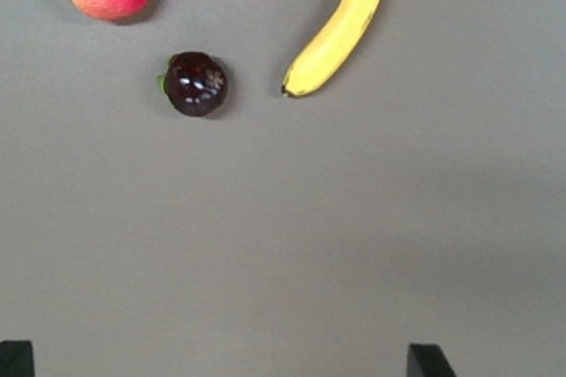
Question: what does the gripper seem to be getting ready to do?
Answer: pick up an item

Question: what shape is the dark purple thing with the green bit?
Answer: round, like a ball

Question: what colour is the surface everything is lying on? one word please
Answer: grey

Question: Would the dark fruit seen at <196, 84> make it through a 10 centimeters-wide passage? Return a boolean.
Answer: True

